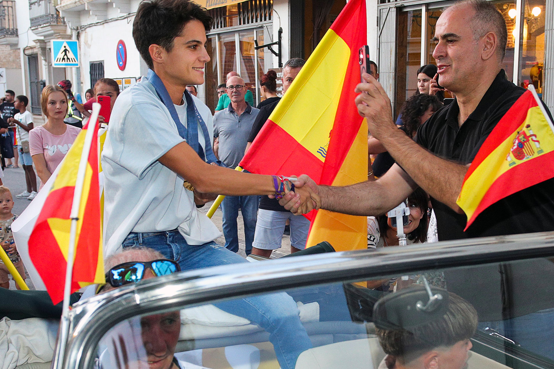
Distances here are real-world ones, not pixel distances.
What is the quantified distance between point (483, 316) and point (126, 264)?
91 cm

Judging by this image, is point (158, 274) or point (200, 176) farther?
point (200, 176)

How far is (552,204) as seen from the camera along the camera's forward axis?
2.48 metres

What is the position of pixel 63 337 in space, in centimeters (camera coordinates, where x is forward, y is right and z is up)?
(122, -41, -29)

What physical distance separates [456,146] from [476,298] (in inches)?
48.1

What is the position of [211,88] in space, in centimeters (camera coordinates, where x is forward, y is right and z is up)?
(1541, -154, 222)

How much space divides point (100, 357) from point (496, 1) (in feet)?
24.4

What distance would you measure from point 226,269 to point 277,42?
35.1 ft

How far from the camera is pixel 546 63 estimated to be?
22.7 ft

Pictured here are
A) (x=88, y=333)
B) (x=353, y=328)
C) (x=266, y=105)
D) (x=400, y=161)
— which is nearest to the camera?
(x=88, y=333)

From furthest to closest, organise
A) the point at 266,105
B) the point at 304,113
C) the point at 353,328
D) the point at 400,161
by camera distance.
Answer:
the point at 266,105 > the point at 304,113 > the point at 400,161 > the point at 353,328

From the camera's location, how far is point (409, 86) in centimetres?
938

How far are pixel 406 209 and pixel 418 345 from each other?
2362 millimetres

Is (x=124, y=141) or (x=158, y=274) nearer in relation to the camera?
(x=158, y=274)

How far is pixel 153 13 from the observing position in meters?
2.93

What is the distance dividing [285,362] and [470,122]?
1493 mm

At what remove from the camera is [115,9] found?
19354mm

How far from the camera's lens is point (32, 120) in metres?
19.8

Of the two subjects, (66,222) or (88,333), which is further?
(66,222)

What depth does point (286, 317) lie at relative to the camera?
1.55m

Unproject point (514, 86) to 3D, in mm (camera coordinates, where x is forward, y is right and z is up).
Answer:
(2689, 930, 381)

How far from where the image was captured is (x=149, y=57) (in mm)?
2995

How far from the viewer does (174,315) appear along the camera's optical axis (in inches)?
52.1
